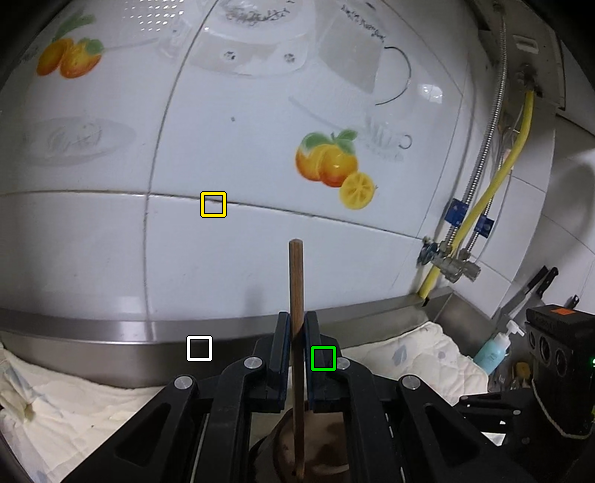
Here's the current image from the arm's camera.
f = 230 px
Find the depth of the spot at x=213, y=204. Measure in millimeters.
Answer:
About 151 millimetres from the camera.
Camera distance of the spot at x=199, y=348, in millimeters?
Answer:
It's roughly 172 millimetres from the lens.
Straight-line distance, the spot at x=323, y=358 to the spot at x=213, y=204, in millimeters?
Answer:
Just about 124 millimetres.
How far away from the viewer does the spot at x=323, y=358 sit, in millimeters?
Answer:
Estimated at 84 millimetres.
